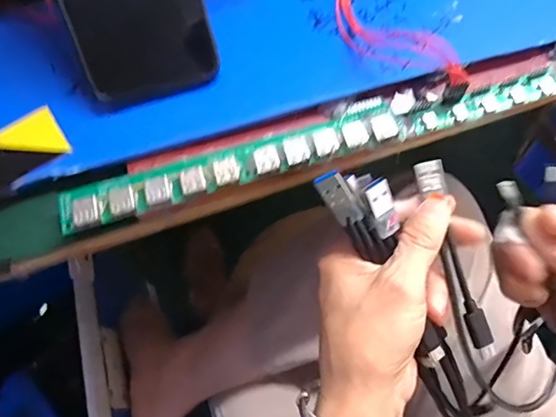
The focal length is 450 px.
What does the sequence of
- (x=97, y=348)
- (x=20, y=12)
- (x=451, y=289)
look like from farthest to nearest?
(x=97, y=348) → (x=20, y=12) → (x=451, y=289)

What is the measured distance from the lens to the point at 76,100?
0.290 m

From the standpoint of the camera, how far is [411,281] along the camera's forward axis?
0.682 feet

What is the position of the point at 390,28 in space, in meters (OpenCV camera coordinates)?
(0.074, -0.118, 0.292)

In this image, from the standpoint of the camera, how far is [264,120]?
27.7 cm

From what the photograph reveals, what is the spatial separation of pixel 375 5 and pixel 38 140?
23.2 cm

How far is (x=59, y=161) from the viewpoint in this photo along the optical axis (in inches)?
10.83

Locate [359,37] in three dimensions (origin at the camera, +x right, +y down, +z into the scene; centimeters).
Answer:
(5.2, -11.0, 28.7)

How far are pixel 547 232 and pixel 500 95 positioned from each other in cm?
9.4

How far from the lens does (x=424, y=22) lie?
29.2 centimetres

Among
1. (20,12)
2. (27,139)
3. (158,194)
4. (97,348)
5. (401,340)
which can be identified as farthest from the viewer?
(97,348)

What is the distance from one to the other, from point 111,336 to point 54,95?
32.9 centimetres

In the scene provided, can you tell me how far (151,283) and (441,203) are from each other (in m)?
0.640

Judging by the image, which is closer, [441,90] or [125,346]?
[441,90]

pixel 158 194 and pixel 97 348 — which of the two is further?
pixel 97 348

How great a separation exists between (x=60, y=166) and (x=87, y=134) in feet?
0.081

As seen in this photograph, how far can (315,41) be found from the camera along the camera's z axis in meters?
0.293

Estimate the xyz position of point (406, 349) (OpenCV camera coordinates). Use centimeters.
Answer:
(5.9, 6.4, 20.3)

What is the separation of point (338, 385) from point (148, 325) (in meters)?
0.422

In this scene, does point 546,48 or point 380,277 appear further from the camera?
point 546,48

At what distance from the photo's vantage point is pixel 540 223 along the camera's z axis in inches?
9.13

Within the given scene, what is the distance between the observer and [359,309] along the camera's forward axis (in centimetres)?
20.8

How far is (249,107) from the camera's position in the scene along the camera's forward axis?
28.0cm
